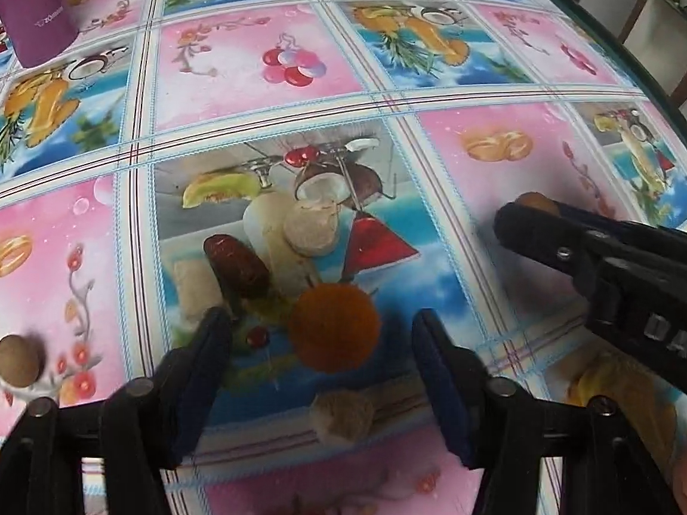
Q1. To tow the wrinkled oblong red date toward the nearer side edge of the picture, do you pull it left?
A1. Yes

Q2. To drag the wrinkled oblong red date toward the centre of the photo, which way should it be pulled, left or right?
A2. Right

